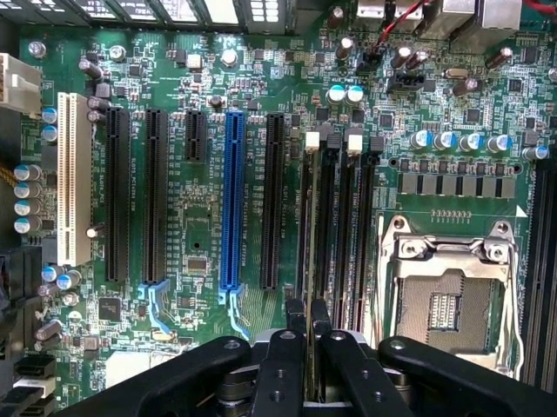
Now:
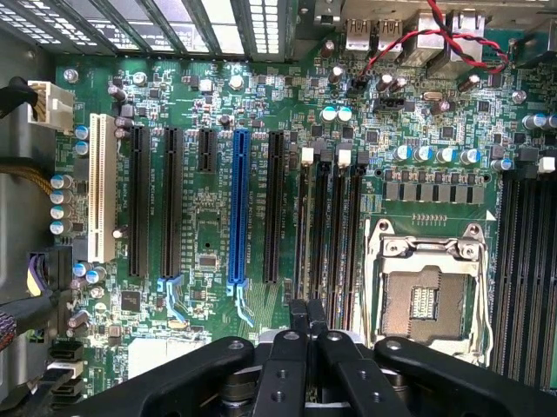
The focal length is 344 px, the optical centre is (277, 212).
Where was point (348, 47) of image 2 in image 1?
[360, 14]
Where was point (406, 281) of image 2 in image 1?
[423, 286]
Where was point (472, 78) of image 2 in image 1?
[504, 51]
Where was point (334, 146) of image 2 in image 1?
[342, 131]
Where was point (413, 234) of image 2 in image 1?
[433, 233]
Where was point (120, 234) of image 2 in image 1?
[95, 233]
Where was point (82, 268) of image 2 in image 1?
[52, 272]
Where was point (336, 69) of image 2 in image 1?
[345, 40]
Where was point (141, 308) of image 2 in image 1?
[121, 317]
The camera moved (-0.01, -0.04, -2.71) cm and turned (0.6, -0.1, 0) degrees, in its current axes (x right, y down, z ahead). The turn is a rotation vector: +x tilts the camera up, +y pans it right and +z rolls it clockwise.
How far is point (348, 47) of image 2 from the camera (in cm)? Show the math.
Match in image 1: (360, 14)
Lens distortion: small
With the camera's turn undone = (360, 14) rotated by (-0.6, 0.1, 0) degrees = (360, 19)
Shift in y = 19 − 47 = -28 px
Pixels from centre = 19 − 212 = -193 px
Depth = (focal length × move down − pixels from centre × move ahead) ÷ shift = (344 × (-0.04) − (-193) × (-2.71)) ÷ (-28) = (-13.76 − 523.03) ÷ (-28) = -536.79 ÷ (-28) = 19.2 cm
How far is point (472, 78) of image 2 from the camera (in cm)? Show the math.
Match in image 1: (504, 51)
Lens distortion: small
With the camera's turn undone = (504, 51) rotated by (-0.6, 0.1, 0) degrees = (504, 55)
Shift in x = 504 − 472 = 32 px
Pixels from centre = 504 − 277 = 227 px
Depth = (focal length × move right − pixels from centre × move ahead) ÷ shift = (344 × (-0.01) − 227 × (-2.71)) ÷ 32 = (-3.44 − (-615.17)) ÷ 32 = 611.73 ÷ 32 = 19.1 cm
